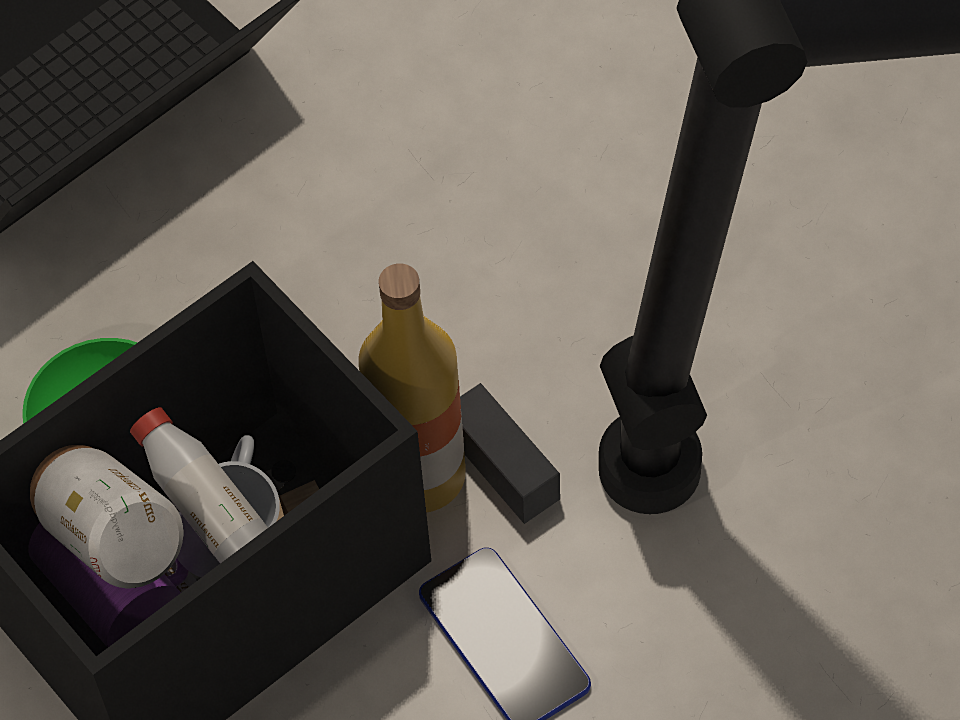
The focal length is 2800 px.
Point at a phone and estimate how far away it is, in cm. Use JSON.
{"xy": [504, 638], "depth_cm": 222.7}
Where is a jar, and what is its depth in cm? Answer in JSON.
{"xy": [106, 516], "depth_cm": 202.0}
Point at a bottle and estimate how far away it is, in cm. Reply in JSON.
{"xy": [418, 381], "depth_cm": 212.4}
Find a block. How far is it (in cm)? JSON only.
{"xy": [507, 456], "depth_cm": 226.5}
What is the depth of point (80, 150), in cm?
227.3
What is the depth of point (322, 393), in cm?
219.2
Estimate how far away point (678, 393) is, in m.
2.155
